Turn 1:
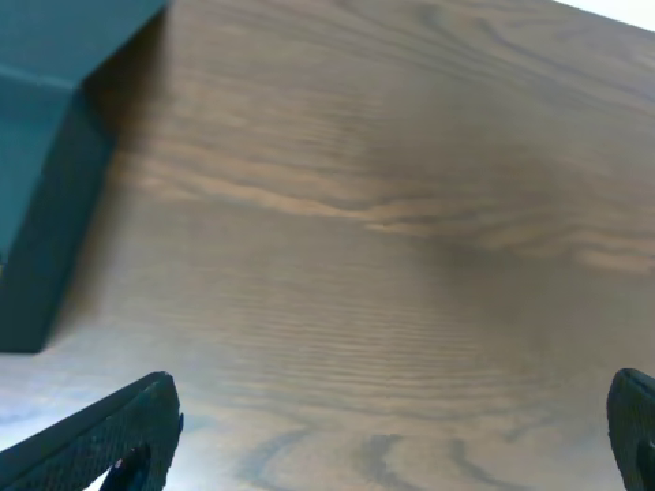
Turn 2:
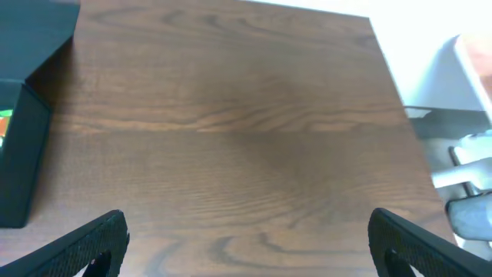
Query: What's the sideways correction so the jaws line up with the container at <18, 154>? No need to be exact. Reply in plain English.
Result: 29 cm left or so.
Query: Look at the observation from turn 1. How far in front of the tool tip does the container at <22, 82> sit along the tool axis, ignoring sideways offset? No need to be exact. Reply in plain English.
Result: 25 cm along the approach axis.
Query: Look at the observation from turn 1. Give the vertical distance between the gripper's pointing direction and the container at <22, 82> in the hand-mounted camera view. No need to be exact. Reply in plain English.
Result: Offset is 5 cm up.
